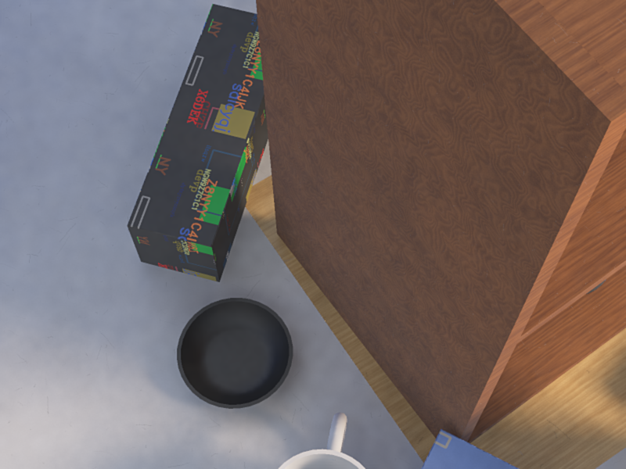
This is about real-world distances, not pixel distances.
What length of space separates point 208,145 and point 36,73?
0.214 metres

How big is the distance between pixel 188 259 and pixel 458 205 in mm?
375

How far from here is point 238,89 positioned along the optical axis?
0.887 meters

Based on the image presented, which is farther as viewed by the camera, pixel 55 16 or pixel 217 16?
pixel 55 16

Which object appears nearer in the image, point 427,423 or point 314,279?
point 427,423

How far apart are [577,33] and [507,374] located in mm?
497

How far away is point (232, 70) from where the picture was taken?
2.935 feet

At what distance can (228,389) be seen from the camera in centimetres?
85.4

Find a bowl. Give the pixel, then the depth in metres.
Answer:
(235, 352), 0.867 metres

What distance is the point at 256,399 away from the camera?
0.836m

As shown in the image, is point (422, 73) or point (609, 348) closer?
point (422, 73)

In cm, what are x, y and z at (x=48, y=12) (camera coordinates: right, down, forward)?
(-24.2, -20.3, 100.7)

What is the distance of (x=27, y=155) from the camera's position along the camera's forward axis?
946 mm

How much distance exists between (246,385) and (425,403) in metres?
0.142

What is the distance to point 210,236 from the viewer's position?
2.735ft

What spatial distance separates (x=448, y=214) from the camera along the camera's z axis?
55.2cm

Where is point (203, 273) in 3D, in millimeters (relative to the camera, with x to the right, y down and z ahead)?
(-88, 31, 886)

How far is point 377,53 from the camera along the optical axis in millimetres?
514
